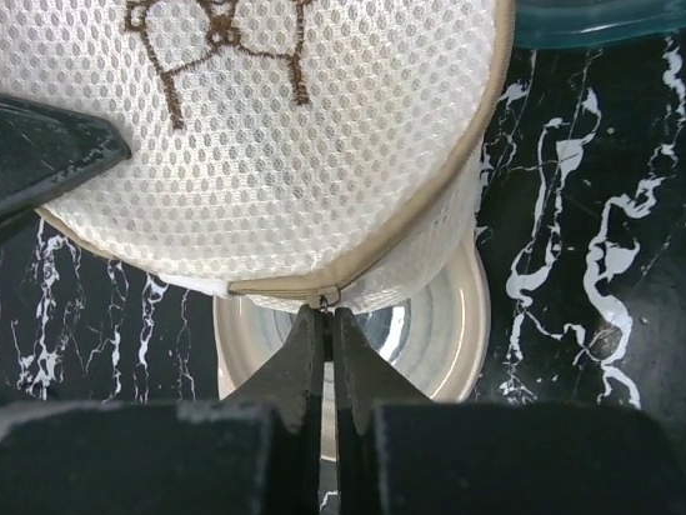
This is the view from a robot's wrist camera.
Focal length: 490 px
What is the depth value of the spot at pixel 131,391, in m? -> Its depth is about 0.410m.
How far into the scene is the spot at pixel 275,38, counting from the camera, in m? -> It's roughly 0.136m from the lens.
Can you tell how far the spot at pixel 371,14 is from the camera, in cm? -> It's roughly 13.7cm from the lens.
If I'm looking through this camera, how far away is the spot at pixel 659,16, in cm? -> Estimated at 25.2cm.
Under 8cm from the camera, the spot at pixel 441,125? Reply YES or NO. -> NO
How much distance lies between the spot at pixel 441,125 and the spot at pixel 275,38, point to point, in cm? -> That's roughly 5.3cm.
